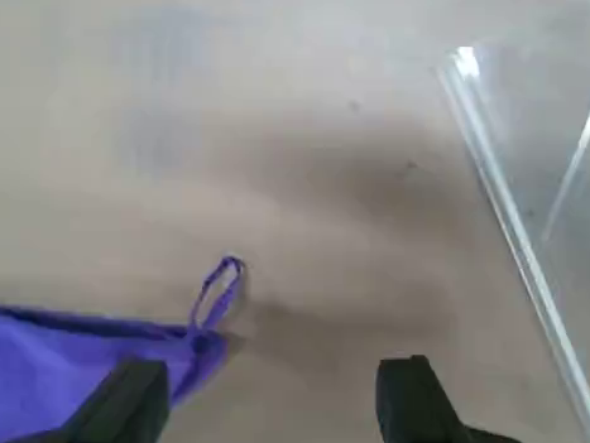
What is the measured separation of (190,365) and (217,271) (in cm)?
5.4

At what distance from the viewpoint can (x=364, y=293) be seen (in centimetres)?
23.8

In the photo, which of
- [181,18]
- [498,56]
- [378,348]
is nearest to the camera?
[498,56]

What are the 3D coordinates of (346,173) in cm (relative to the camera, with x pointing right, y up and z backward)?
(2.4, 2.2, -22.5)

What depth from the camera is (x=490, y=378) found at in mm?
237

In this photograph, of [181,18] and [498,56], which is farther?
[181,18]

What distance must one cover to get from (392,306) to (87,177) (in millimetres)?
166

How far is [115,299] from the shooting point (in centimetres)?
26.4

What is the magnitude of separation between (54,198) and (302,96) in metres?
0.140

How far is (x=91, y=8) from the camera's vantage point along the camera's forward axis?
8.97 inches

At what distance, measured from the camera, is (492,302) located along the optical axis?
227 millimetres

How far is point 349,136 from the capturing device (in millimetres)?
221

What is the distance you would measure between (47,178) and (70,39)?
0.071 meters

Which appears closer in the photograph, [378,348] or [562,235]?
[562,235]

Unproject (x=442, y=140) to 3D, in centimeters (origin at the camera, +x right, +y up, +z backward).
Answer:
(6.5, 3.6, -21.4)

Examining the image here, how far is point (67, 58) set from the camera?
236 mm

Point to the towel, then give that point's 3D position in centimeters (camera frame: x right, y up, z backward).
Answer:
(13, 367), at (-16.0, -8.3, -28.1)

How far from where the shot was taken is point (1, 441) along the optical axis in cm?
29.5
